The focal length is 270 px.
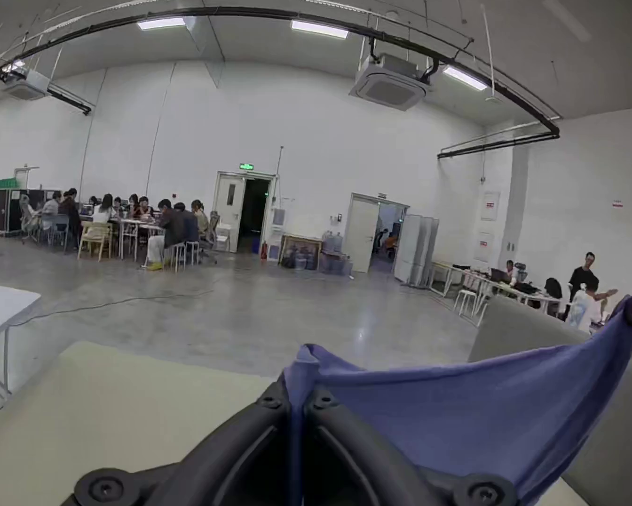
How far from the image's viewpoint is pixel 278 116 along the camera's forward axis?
6541 mm

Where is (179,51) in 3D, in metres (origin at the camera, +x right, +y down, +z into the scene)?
(-3.542, -5.575, 5.288)

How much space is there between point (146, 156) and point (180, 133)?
3.841ft

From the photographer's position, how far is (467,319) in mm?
4648

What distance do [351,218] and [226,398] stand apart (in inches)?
264.11

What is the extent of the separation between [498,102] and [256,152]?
6.905m

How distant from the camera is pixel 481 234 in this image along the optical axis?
24.658ft

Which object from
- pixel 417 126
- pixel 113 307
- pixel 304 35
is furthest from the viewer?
pixel 417 126

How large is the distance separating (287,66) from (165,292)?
6.689 metres

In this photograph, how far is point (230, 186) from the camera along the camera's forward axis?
6701 millimetres

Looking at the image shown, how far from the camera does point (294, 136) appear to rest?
6.702 meters

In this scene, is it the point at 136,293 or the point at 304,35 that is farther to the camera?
the point at 304,35

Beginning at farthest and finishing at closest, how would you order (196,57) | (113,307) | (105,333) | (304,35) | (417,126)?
(417,126), (196,57), (304,35), (113,307), (105,333)

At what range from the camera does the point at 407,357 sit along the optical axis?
2.751 m

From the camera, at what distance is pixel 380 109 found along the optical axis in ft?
22.683

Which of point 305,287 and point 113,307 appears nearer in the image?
point 113,307

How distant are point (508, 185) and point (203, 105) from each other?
8.888m

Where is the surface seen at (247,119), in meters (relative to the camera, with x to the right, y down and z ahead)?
(-1.764, -3.586, 6.428)

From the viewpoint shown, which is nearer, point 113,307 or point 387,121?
point 113,307

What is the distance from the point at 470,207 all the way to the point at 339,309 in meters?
6.446

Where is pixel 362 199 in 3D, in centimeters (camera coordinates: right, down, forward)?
(130.0, -147.6, 726.7)

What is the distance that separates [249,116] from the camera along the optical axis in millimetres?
6420

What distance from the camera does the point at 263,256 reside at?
686.6 centimetres
